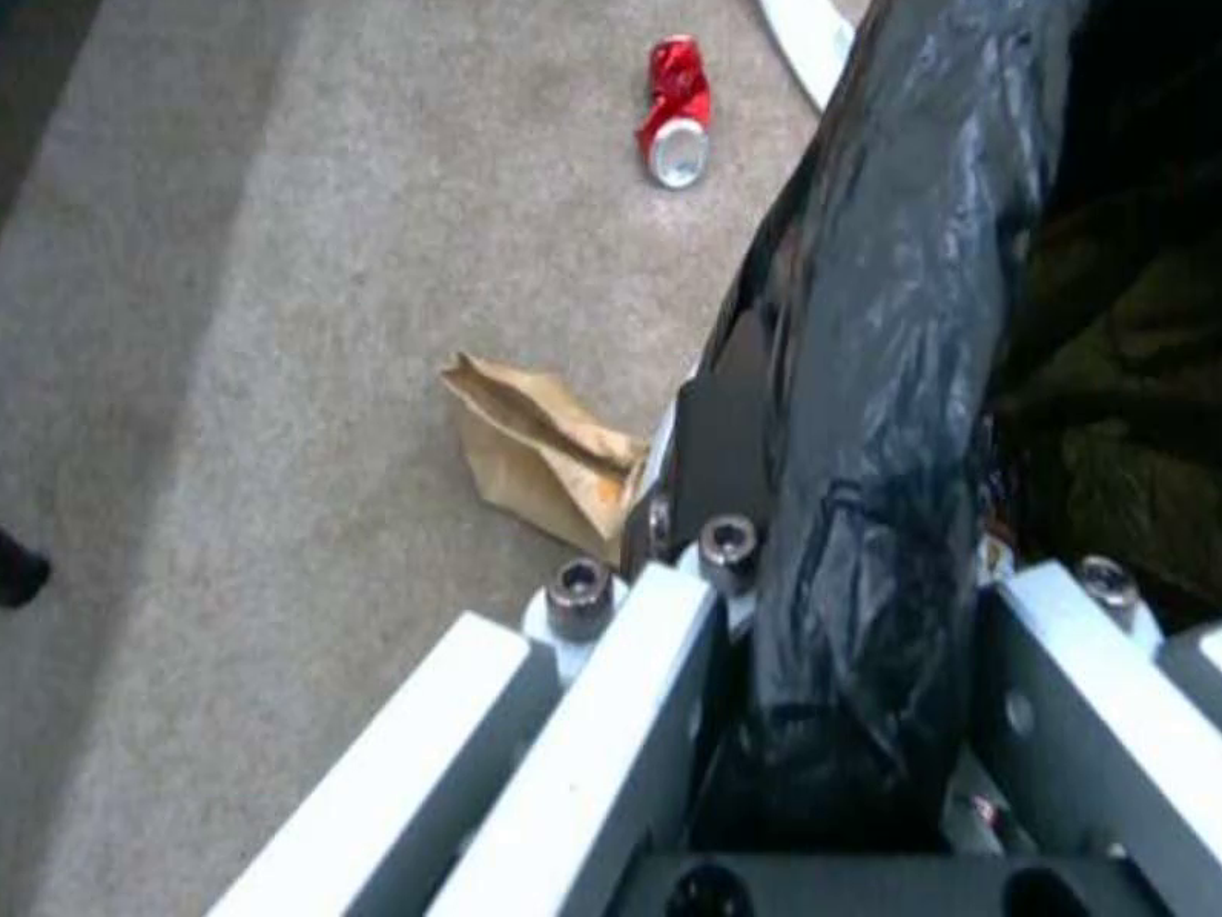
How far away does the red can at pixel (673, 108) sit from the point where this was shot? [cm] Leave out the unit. 68.6
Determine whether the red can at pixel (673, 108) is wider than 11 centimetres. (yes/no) no
